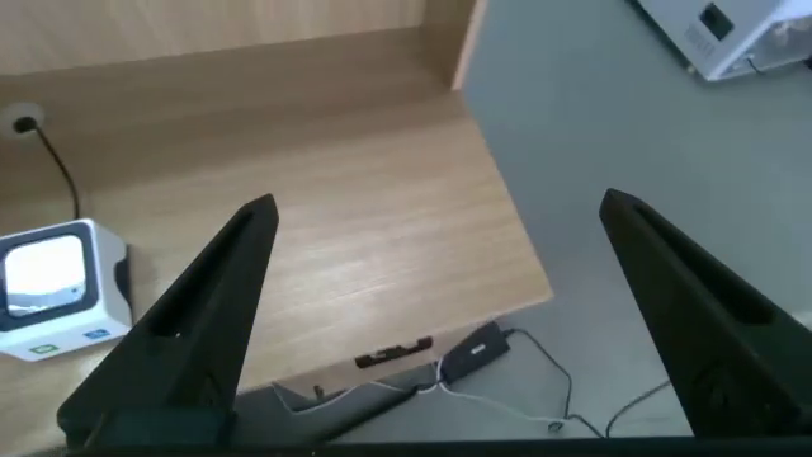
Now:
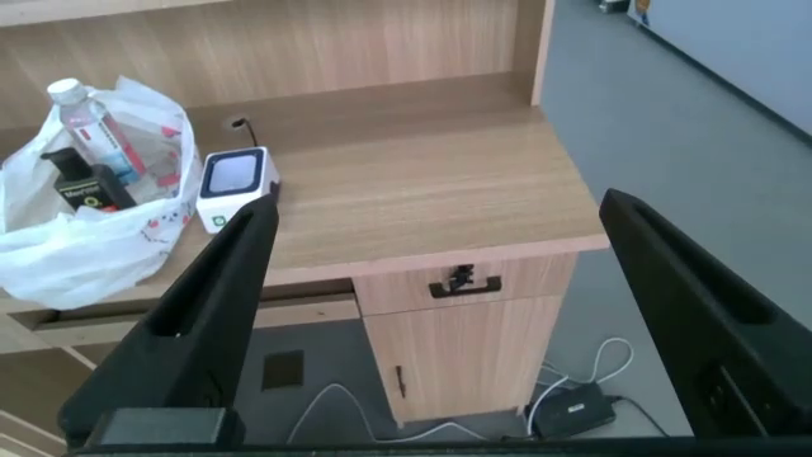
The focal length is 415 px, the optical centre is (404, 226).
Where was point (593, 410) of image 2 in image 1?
[492, 348]
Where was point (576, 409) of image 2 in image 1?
[478, 350]
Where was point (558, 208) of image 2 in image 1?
[496, 261]
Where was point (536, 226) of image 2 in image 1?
[473, 292]
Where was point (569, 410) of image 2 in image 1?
[472, 352]
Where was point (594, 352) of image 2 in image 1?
hidden
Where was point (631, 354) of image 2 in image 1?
hidden
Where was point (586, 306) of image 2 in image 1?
hidden
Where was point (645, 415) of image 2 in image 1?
[533, 342]
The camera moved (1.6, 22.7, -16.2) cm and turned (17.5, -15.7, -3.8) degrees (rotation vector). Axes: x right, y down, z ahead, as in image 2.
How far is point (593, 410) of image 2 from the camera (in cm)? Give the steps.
In image 1: (492, 348)
Lens distortion: small
Without the rotation = (492, 348) rotated by (-17.5, 15.7, 3.8) degrees = (634, 543)
Shift in y = 543 - 410 = 133 px
Pixels from centre = 543 - 226 = 317 px
Depth = (focal length * move down - pixels from centre * move ahead) / shift = (415 * 22.7 - 317 * (-16.2)) / 133 = (9420.5 - (-5135.4)) / 133 = 14555.9 / 133 = 109.4 cm
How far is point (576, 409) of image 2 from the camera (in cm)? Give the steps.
In image 1: (478, 350)
Lens distortion: small
Without the rotation = (478, 350) rotated by (-17.5, 15.7, 3.8) degrees = (614, 541)
Shift in y = 541 - 409 = 132 px
Pixels from centre = 541 - 226 = 315 px
Depth = (focal length * move down - pixels from centre * move ahead) / shift = (415 * 22.7 - 315 * (-16.2)) / 132 = (9420.5 - (-5103)) / 132 = 14523.5 / 132 = 110.0 cm
